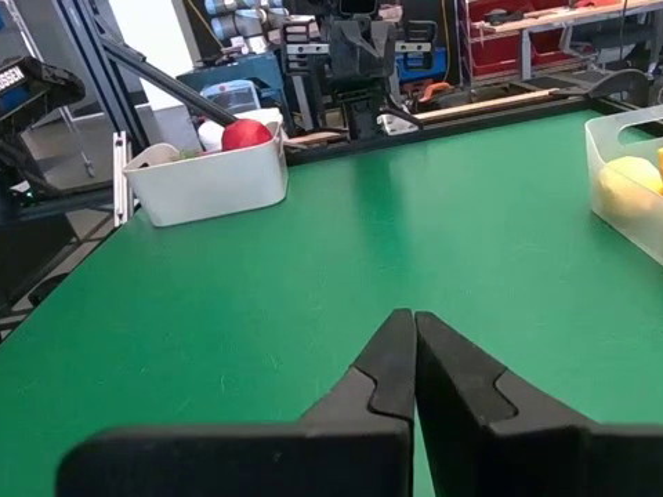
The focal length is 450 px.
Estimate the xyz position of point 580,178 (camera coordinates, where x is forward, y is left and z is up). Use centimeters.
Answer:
(47.1, -27.5, 7.7)

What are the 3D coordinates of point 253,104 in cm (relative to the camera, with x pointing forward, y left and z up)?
(262.8, 44.0, 82.7)

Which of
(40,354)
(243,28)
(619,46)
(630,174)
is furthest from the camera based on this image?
(619,46)

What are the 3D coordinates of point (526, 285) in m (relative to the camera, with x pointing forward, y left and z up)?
(0.332, -0.150, -0.028)

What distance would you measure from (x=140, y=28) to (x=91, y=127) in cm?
93.3

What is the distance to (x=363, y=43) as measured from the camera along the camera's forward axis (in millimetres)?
502

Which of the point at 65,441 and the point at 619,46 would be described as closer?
the point at 65,441

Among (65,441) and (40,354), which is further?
(40,354)

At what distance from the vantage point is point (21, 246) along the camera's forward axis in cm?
268.7

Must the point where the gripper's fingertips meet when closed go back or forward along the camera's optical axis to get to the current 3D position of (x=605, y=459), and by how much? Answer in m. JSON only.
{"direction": "back", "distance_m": 0.074}

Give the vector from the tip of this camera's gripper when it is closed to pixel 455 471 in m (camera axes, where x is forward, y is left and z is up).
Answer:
(-0.039, 0.002, -0.016)

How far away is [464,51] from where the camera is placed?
3519mm

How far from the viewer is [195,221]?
1.977ft

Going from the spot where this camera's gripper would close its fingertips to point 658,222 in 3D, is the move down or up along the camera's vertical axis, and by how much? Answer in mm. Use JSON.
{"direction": "up", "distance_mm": 38}

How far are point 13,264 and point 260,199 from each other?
258.6 cm

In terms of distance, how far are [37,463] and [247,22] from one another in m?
2.74

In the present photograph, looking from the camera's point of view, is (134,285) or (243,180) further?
(243,180)

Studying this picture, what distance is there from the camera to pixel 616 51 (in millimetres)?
3260

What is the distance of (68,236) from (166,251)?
299.1 centimetres

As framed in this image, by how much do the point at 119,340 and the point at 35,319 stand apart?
12.6cm

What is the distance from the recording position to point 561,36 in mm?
3274

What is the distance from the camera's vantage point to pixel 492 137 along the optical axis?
2.157 feet

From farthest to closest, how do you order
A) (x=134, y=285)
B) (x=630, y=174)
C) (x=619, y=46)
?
1. (x=619, y=46)
2. (x=134, y=285)
3. (x=630, y=174)

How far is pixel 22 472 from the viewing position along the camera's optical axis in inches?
11.29

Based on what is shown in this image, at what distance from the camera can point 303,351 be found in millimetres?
326

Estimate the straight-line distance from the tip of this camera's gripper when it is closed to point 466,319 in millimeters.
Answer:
223

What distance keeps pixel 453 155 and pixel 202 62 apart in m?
2.55
